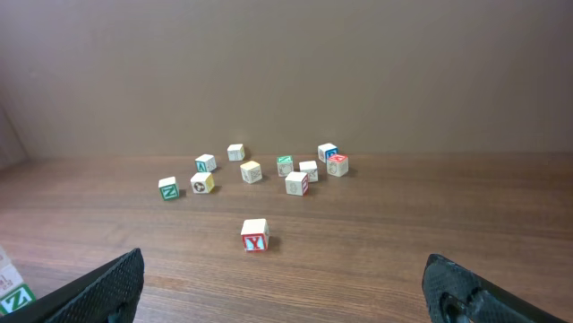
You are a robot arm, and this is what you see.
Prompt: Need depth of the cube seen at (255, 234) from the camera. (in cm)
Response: 37.6 cm or so.

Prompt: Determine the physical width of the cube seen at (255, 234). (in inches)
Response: Approximately 1.4 in.

